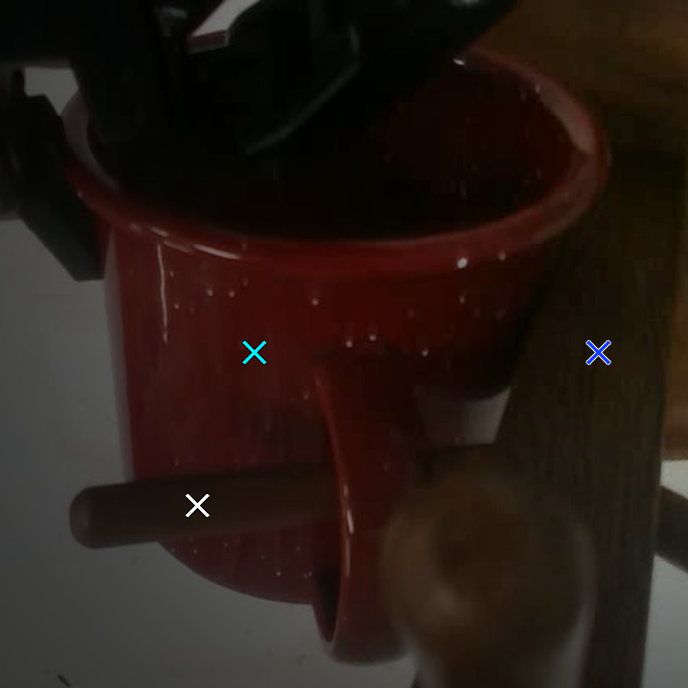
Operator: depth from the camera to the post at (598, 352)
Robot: 15.9 cm
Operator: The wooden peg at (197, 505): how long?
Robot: 3.8 cm
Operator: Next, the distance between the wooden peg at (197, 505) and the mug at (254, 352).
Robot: 2.4 cm
